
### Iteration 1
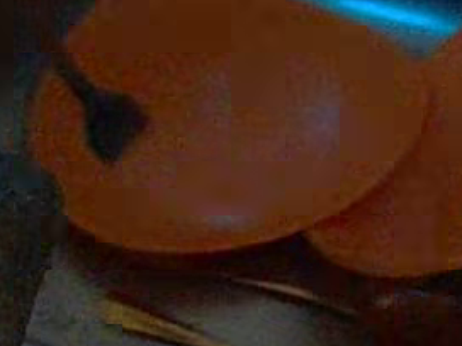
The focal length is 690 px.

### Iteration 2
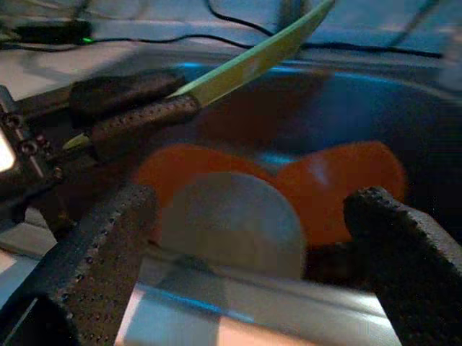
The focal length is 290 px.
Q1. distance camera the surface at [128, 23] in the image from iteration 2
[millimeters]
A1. 558 mm

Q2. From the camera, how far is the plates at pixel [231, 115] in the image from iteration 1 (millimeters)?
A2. 383 mm

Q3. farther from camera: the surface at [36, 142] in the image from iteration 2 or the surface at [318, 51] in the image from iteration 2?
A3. The surface at [318, 51] in the image from iteration 2

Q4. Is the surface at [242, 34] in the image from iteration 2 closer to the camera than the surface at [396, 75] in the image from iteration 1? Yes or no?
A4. No

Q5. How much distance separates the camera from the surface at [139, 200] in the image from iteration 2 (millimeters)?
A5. 87 mm

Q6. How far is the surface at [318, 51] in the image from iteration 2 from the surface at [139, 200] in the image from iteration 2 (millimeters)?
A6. 460 mm

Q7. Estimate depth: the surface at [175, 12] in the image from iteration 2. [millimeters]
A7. 523 mm

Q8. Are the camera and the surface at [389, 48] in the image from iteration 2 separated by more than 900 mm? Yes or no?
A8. No

